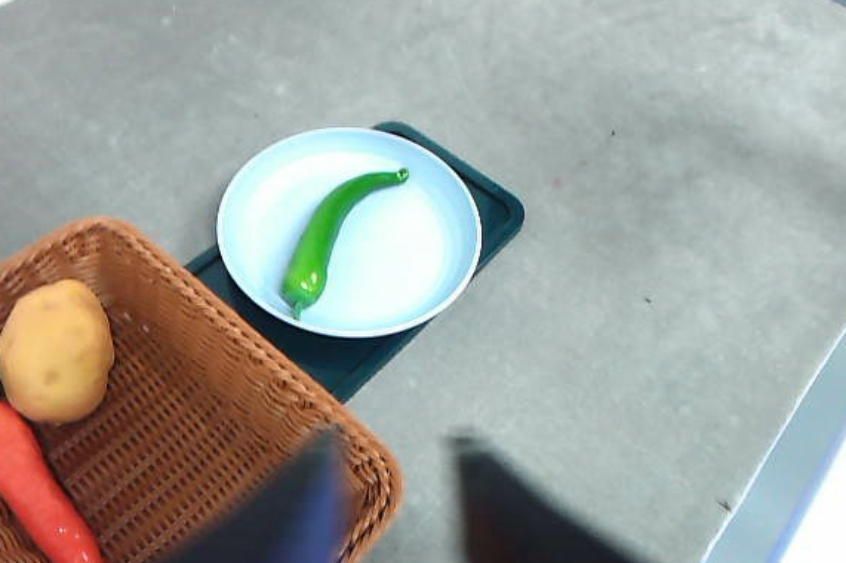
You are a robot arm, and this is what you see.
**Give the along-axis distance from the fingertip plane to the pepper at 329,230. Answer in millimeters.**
393 mm.

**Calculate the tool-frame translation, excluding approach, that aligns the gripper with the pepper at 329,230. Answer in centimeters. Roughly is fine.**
Aligning the claw with the pepper at 329,230 in the tool frame takes 5 cm to the left and 5 cm down.

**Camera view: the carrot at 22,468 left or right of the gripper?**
My answer: left.

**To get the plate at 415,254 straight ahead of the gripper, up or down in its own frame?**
For pointing at the plate at 415,254, the required vertical shift in the gripper's own frame is down.

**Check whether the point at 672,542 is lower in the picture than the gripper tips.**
Yes.

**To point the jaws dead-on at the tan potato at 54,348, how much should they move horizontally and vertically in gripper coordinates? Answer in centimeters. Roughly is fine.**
It's 20 cm to the left and 9 cm down in the gripper's frame.

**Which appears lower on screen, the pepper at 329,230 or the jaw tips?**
The jaw tips are lower in the image.

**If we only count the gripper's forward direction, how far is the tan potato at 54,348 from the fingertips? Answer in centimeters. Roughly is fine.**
25 cm.

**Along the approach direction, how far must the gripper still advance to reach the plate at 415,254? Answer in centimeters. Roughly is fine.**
40 cm.

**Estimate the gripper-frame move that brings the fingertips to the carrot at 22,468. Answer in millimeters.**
Measured from the fingertips in gripper coordinates, the carrot at 22,468 lies 211 mm to the left, 144 mm down and 212 mm forward.

